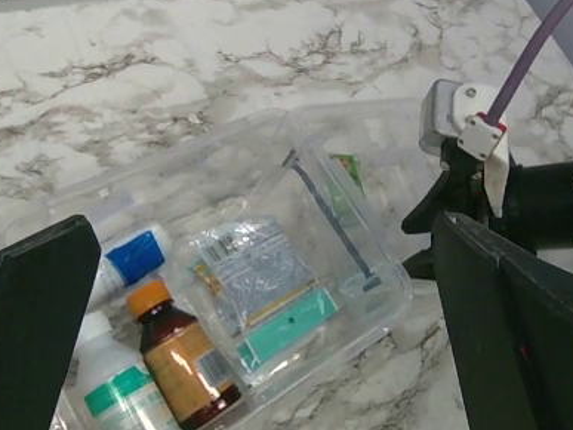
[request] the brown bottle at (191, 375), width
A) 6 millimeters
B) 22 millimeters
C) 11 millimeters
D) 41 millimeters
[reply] D
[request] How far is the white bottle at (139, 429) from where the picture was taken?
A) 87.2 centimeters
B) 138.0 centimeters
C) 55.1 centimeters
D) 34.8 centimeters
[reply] D
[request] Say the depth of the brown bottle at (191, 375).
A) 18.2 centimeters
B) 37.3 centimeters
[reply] B
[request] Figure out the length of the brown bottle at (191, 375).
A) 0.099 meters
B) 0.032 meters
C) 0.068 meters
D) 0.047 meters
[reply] A
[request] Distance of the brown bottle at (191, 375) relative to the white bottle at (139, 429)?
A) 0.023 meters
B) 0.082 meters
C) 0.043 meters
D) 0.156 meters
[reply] C
